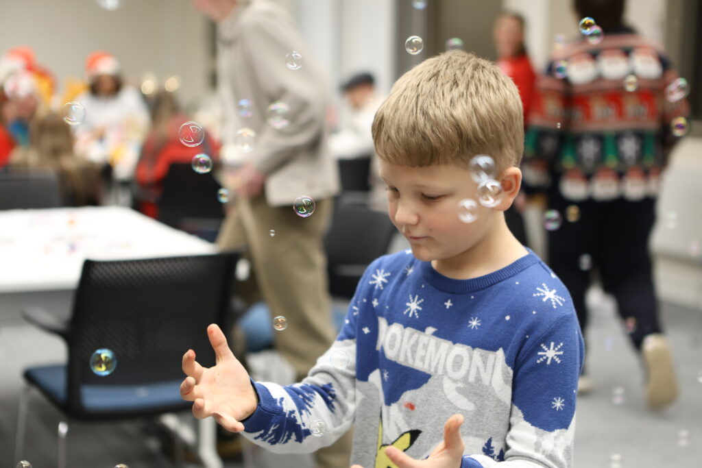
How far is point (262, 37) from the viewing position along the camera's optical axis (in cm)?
257

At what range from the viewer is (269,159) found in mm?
2562

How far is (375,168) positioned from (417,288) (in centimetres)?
486

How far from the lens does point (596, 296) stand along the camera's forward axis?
5316 millimetres

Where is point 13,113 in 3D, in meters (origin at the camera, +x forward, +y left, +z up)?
(5.07, 2.04, 0.73)

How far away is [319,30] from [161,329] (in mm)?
8072

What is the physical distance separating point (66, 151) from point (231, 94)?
75.2 inches

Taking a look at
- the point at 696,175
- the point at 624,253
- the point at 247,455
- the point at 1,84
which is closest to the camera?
the point at 247,455

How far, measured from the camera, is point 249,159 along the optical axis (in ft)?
8.43

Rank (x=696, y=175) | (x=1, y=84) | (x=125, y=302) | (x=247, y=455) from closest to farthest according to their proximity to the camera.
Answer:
(x=125, y=302), (x=247, y=455), (x=696, y=175), (x=1, y=84)

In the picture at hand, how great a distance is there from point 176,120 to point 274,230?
2454 millimetres

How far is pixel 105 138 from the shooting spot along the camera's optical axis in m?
6.20

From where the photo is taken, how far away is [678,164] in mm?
5031

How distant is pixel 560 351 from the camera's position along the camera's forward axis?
101cm

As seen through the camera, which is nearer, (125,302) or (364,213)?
(125,302)

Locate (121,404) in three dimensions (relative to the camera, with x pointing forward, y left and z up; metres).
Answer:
(2.28, 0.62, -0.46)

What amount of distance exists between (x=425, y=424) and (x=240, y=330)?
1897mm

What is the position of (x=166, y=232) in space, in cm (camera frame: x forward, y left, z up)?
(303, 67, 0)

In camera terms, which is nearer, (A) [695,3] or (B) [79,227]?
(B) [79,227]

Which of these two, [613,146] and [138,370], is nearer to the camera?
[138,370]

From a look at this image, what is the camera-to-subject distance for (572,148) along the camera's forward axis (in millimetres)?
3348

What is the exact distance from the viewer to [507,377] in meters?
1.03

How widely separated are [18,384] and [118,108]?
4067 millimetres
